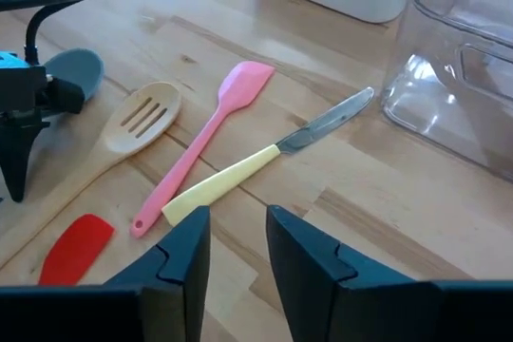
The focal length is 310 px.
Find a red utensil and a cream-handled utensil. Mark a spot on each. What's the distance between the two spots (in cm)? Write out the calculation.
Red utensil: pixel (78, 247), depth ≈ 25.3 cm
Cream-handled utensil: pixel (207, 191), depth ≈ 24.8 cm
Difference across the image ≈ 11.6 cm
Depth difference = 25.3 − 24.8 = 0.5 cm
Straight-line distance = √(difference across the image² + depth difference²) = √(11.6² + 0.5²) = 11.6 cm
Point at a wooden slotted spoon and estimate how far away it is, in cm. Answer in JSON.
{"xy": [145, 115], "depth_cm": 30.6}
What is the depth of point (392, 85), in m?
0.253
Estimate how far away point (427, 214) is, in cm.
22.3
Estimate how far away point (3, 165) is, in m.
0.279
